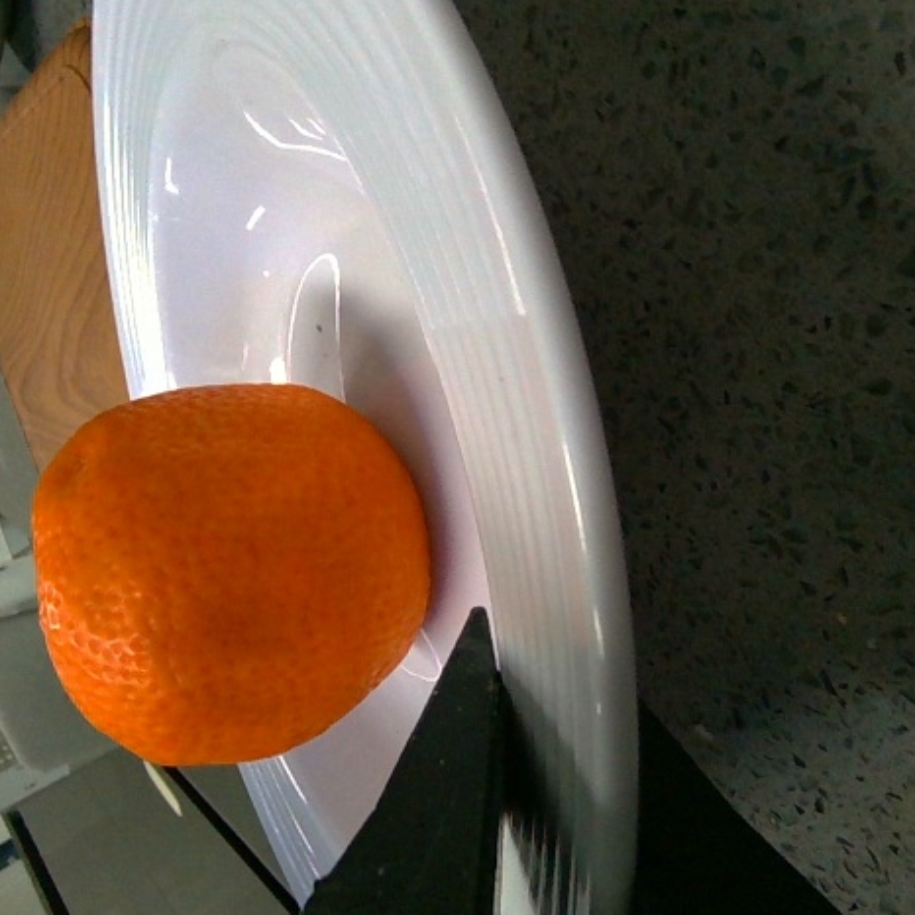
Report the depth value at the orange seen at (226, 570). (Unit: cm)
12.2cm

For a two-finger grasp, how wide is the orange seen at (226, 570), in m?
0.068m

